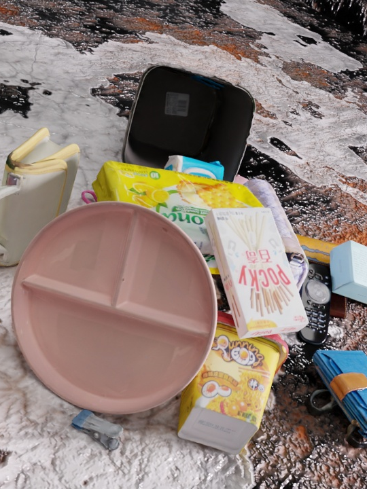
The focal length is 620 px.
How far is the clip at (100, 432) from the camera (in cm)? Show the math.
Edge pixels: (74, 417), (119, 446)
Actual size parallel to the image plane ~ 5.6 cm
Size in pixels = sqrt((119 - 74)**2 + (446 - 417)**2) = 54 px
Depth = focal length * actual size / size in pixels = 620 * 5.6 / 54 = 64.3 cm
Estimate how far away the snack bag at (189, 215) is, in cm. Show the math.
Edge pixels: (92, 183), (262, 206)
Actual size parallel to the image plane ~ 22.1 cm
Size in pixels = sqrt((262 - 92)**2 + (206 - 183)**2) = 172 px
Depth = focal length * actual size / size in pixels = 620 * 22.1 / 172 = 79.7 cm
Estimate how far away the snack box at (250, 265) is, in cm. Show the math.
Edge pixels: (237, 208), (275, 334)
Actual size parallel to the image plane ~ 15.4 cm
Size in pixels = sqrt((275 - 237)**2 + (334 - 208)**2) = 132 px
Depth = focal length * actual size / size in pixels = 620 * 15.4 / 132 = 72.3 cm
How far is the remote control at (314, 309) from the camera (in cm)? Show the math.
Edge pixels: (318, 264), (312, 344)
Actual size parallel to the image plane ~ 12.3 cm
Size in pixels = sqrt((318 - 312)**2 + (344 - 264)**2) = 80 px
Depth = focal length * actual size / size in pixels = 620 * 12.3 / 80 = 95.3 cm
